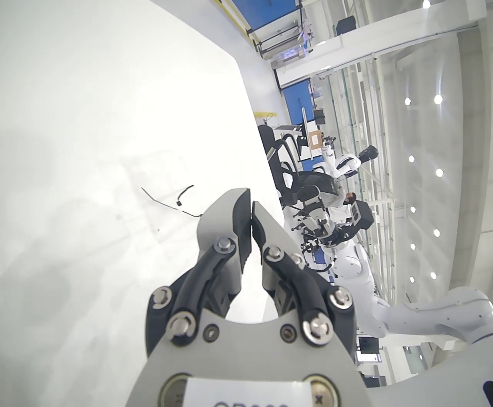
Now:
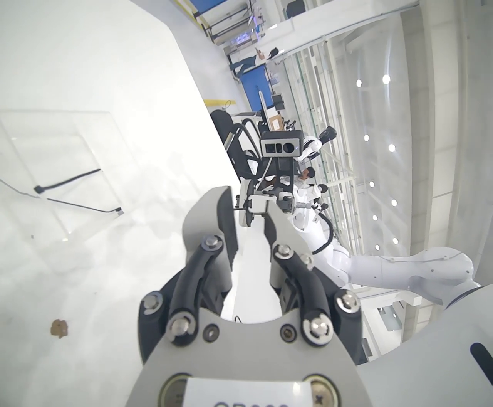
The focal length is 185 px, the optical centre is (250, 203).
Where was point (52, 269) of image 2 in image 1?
[166, 254]
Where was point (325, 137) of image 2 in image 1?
[365, 156]
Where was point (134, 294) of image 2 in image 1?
hidden
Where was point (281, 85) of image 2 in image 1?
[323, 99]
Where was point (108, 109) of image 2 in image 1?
[198, 137]
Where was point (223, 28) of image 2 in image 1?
[273, 44]
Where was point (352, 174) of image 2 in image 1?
[391, 196]
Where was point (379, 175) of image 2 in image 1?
[422, 201]
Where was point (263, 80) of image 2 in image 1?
[306, 93]
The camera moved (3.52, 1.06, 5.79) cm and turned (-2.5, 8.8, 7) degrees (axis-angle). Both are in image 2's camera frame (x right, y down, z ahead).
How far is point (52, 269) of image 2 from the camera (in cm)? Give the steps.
Same point in image 1: (166, 254)
Lens distortion: too large to triangulate
Depth ≈ 13.0 cm
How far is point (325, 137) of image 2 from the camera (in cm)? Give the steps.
Same point in image 1: (365, 156)
Lens distortion: small
With the camera's turn undone = (365, 156) rotated by (2.5, -8.8, -7) degrees = (324, 140)
Disparity in y = 140 - 137 = 3 px, too small to triangulate
Depth ≈ 251.9 cm
